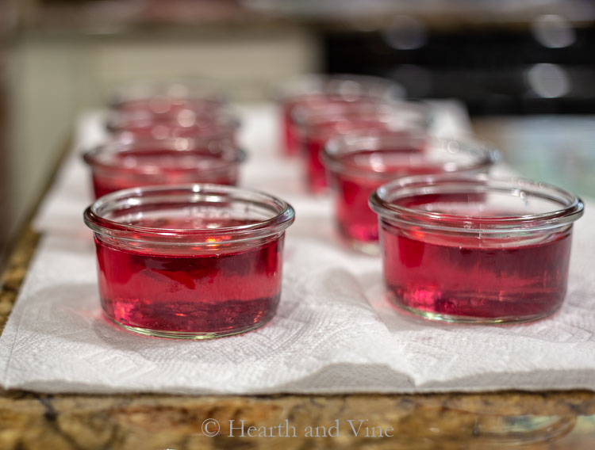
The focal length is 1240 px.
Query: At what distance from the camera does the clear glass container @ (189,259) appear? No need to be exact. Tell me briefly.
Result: The camera is 50 cm from the clear glass container @ (189,259).
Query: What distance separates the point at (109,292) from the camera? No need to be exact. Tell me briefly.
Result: The camera is 52 cm from the point at (109,292).
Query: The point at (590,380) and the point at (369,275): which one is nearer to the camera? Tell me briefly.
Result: It's the point at (590,380).
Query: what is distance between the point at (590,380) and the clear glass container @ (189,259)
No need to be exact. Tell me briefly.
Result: It's about 16 cm.
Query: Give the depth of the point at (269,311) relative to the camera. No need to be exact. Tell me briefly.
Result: Looks like 52 cm.
